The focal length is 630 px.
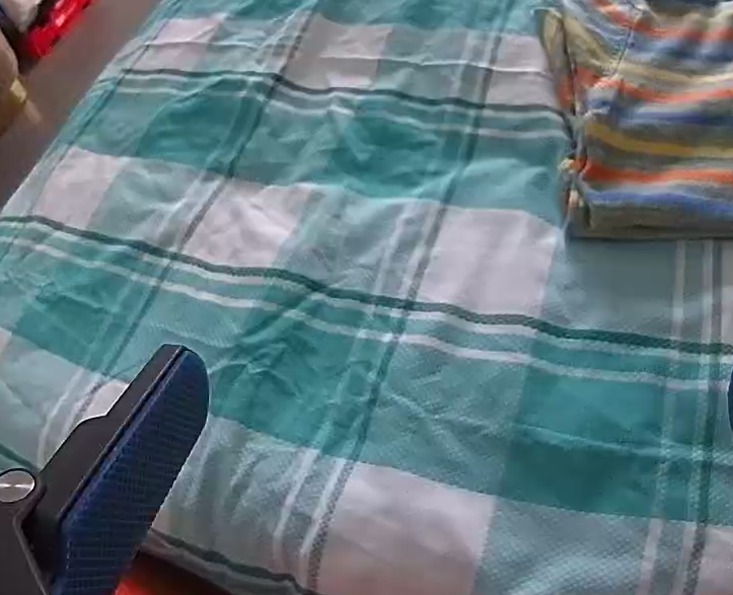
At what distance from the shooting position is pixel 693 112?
35.6 cm

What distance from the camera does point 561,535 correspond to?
0.27m

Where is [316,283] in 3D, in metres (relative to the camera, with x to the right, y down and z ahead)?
(-0.030, -0.008, 0.373)

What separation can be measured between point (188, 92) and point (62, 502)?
478mm

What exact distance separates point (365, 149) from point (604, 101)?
168mm

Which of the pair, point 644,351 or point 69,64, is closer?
point 644,351

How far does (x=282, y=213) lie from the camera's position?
410mm

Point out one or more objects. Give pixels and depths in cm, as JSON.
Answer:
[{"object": "striped garment", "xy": [697, 113], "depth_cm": 35.5}, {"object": "teal plaid bed", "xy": [372, 72], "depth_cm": 46.5}]

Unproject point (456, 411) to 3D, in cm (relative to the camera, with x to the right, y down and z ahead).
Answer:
(4.4, 5.8, 31.1)

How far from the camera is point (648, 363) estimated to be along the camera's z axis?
0.30 meters

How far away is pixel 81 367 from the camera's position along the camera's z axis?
0.37 m

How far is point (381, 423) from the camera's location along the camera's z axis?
31.8 centimetres

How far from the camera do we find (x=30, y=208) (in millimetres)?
471

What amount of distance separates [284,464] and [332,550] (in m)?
0.05

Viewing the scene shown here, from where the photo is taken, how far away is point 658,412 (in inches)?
11.13

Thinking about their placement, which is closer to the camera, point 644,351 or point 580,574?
point 580,574

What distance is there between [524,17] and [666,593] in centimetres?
42.9
